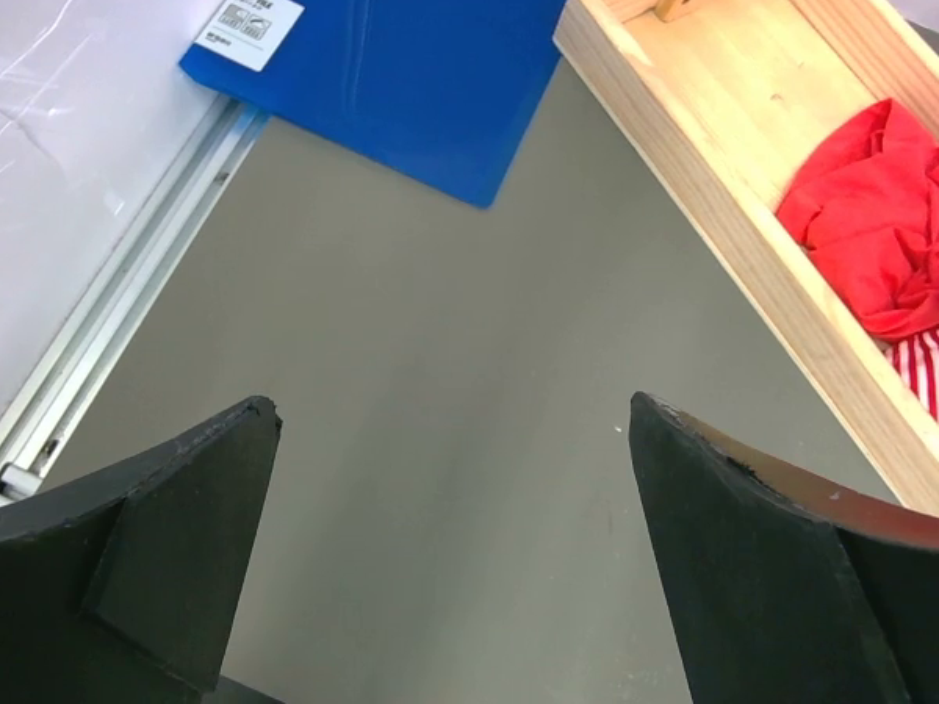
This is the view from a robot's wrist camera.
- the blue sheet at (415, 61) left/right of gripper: left
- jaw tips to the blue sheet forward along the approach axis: 39 centimetres
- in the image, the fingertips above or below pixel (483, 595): above
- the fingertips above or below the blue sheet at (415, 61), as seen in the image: below
